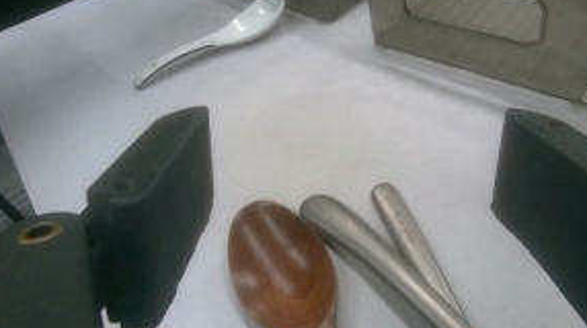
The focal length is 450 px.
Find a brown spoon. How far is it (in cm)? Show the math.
Pixel: (282, 271)
Edges: (232, 279), (334, 273)
Apparent span = √((334 - 232)² + (279 - 273)²) = 102 px
Real span ≈ 4.3 cm
Depth = focal length × real span / apparent span = 450 × 4.3 / 102 = 19.0 cm
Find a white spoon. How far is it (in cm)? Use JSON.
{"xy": [255, 21], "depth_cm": 36.3}
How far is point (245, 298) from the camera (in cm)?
18.0
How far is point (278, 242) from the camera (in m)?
0.190
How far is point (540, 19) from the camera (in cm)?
22.8
